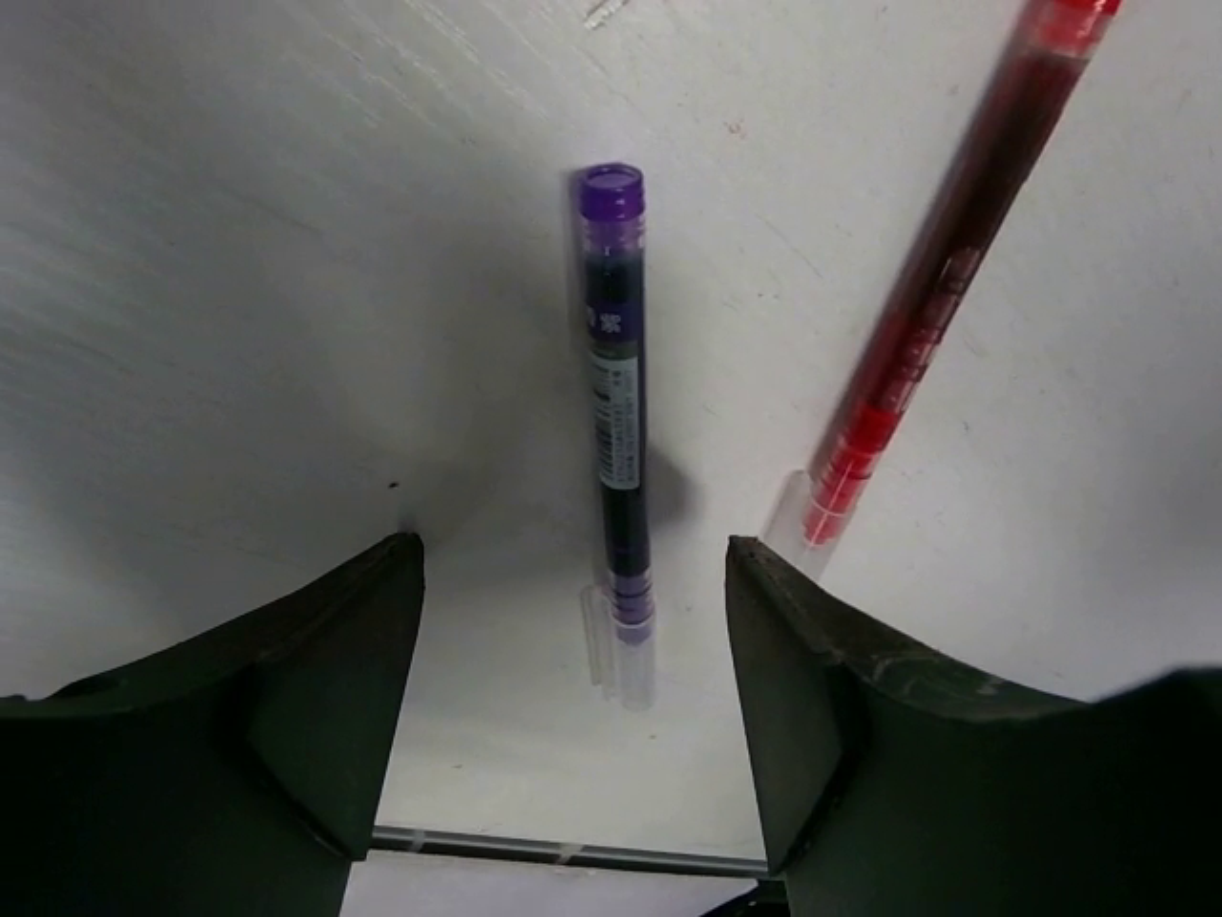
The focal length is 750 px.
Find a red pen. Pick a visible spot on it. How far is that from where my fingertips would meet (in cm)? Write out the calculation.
Where the fingertips would meet: pixel (569, 550), depth ≈ 14.9 cm
Red pen: pixel (1058, 33), depth ≈ 10.8 cm
Forward = object depth - fingertip depth = 10.8 - 14.9 = -4.1 cm
Right of the fingertips ≈ 7.3 cm
Down from the fingertips ≈ -8.0 cm
Distance = √(forward² + right² + down²) = √((-4.1)² + 7.3² + (-8.0)²) = 11.6 cm
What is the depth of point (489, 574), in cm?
16.1
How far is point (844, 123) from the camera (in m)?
0.114
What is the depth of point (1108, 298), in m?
0.156
